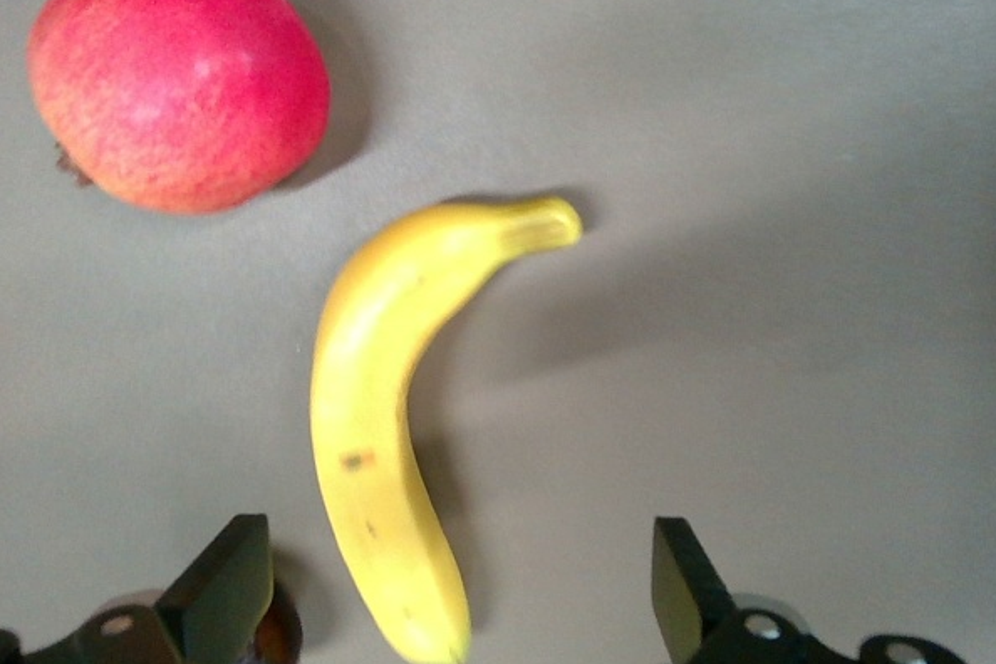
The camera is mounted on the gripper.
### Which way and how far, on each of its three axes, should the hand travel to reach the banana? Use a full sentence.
For the jaws to reach the banana, they need to travel 0.019 m left, 0.066 m up and 0.048 m forward.

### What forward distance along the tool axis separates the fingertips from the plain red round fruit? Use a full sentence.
The forward distance from the fingertips along the approach axis to the plain red round fruit is 0.008 m.

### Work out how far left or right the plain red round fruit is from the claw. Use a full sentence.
Measured sideways from the fingers, the position of the plain red round fruit is 0.071 m left.

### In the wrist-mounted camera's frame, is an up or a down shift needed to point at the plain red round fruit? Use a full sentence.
In the wrist camera frame, the gripper points at the plain red round fruit by going up.

